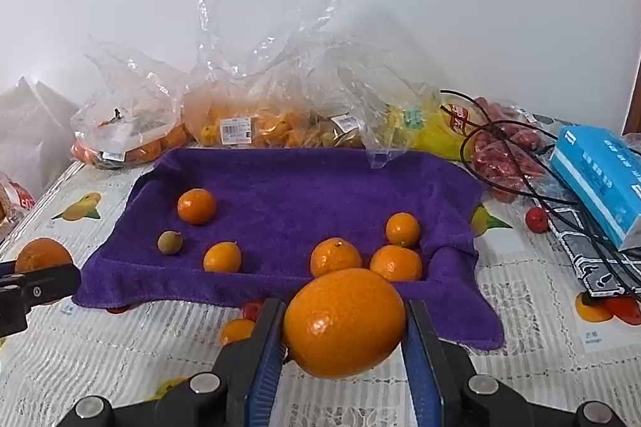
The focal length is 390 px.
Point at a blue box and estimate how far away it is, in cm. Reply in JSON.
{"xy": [633, 206], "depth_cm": 30.7}
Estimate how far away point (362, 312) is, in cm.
10.4
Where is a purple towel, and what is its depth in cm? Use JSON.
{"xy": [281, 203], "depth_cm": 43.2}
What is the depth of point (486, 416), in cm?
6.8
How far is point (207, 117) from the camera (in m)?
0.533
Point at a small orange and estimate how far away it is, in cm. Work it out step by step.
Position in the image: (394, 263)
Endpoints: (370, 263), (422, 263)
Size in the image = 422 - 370 = 52 px
Physical size: about 4.2 cm
Distance from the camera = focal length * physical size / size in the image = 390 * 4.2 / 52 = 31.5 cm
